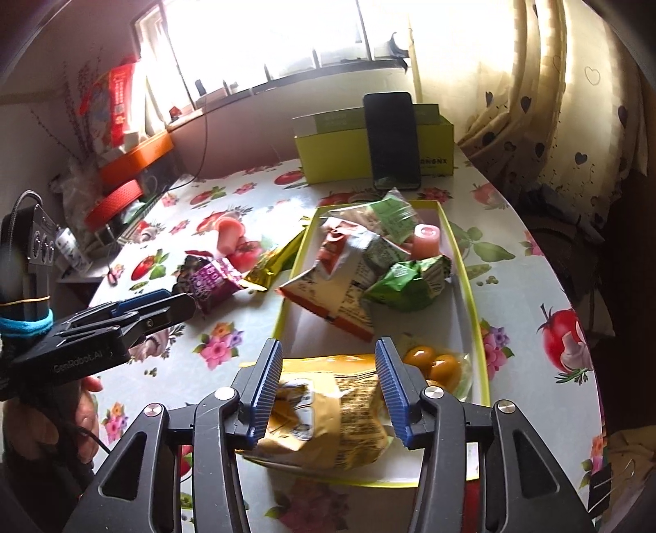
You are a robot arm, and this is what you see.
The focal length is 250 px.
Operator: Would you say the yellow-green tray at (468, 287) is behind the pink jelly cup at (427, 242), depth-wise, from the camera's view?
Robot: no
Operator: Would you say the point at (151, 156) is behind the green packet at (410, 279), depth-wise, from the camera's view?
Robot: yes
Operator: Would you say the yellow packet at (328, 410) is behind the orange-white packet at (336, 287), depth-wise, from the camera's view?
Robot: no
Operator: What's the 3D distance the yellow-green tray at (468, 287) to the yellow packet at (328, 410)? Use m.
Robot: 0.142
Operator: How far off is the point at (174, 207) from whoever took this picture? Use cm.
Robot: 55.6
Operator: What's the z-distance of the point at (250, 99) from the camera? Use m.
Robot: 0.559
